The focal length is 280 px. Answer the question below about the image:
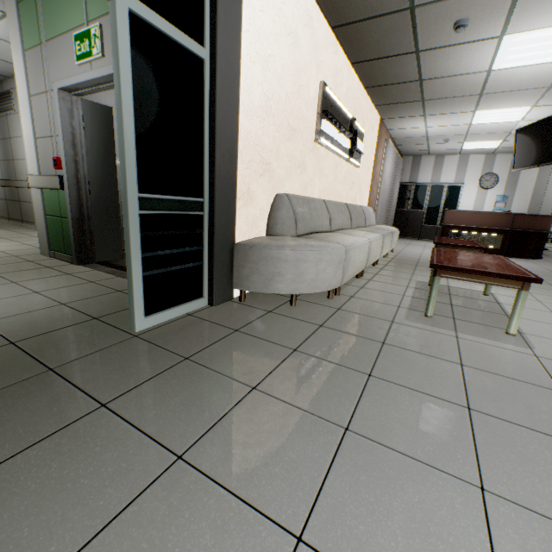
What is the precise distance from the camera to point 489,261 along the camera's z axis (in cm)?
292

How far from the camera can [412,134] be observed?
817cm

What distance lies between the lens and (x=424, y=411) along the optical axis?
1381 mm

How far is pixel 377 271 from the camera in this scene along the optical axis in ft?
15.3

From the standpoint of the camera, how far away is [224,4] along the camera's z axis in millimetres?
2064

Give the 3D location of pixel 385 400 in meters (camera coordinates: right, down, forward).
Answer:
(0.57, 0.65, 1.44)

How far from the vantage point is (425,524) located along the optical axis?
34.4 inches

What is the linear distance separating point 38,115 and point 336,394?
481cm

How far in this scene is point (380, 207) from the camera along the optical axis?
335 inches

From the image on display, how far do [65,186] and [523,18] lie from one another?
5917 millimetres

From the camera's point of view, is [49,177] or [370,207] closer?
[49,177]

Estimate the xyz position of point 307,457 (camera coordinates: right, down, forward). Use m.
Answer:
(0.12, 0.71, 1.08)

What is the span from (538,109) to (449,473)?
806cm

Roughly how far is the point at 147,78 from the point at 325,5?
9.30ft

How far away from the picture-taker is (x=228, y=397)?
4.56ft

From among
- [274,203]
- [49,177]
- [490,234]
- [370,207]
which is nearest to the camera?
[274,203]

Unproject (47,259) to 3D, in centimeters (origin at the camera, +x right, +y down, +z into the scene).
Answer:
(-327, -24, 394)

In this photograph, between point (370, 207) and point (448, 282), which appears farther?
point (370, 207)

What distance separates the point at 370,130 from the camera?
639 centimetres

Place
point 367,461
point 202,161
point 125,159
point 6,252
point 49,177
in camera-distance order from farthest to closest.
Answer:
point 6,252, point 49,177, point 202,161, point 125,159, point 367,461

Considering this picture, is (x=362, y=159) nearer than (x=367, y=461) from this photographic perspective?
No

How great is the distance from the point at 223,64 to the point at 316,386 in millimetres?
2438

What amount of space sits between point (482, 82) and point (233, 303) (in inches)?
230
